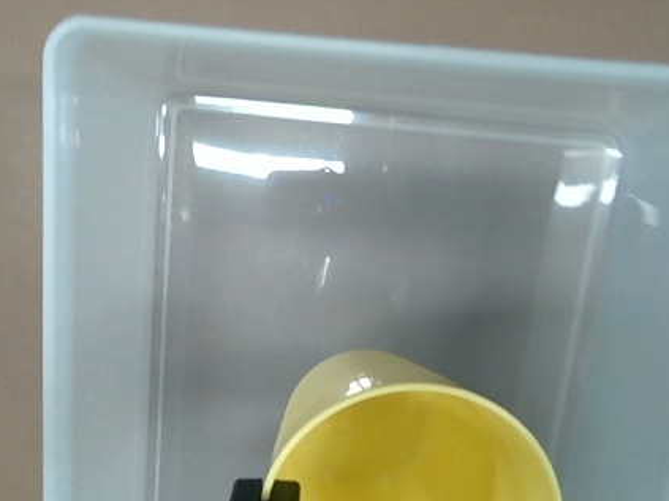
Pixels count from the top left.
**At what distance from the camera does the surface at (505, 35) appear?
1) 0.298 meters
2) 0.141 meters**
1

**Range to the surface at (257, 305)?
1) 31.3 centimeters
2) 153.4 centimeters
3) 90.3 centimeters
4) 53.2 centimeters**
1

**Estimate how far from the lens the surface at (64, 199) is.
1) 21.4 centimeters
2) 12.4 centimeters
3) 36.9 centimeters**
1

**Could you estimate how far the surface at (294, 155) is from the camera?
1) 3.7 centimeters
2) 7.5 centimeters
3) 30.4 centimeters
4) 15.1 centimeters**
3

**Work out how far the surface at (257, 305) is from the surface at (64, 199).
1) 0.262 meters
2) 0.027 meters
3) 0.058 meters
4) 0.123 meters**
4

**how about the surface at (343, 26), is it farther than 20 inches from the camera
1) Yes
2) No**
2

